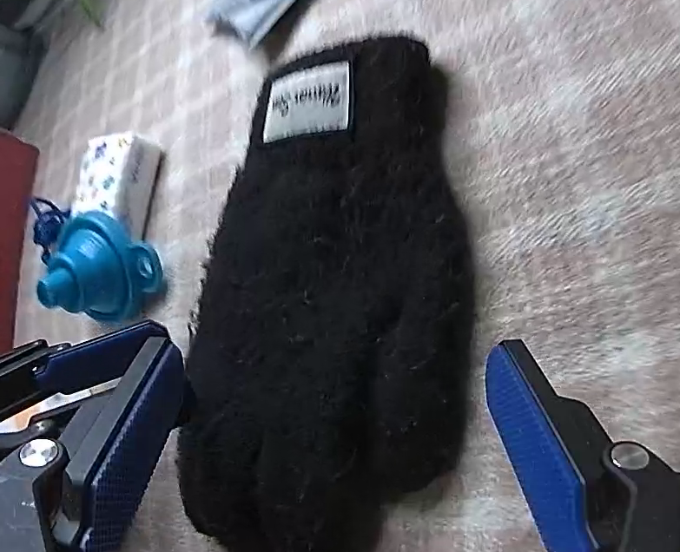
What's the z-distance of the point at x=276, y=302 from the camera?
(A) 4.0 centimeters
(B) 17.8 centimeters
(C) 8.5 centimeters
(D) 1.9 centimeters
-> B
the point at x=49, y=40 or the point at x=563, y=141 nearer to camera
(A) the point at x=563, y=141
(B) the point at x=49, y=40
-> A
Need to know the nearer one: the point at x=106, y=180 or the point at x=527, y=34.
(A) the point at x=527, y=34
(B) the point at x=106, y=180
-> A
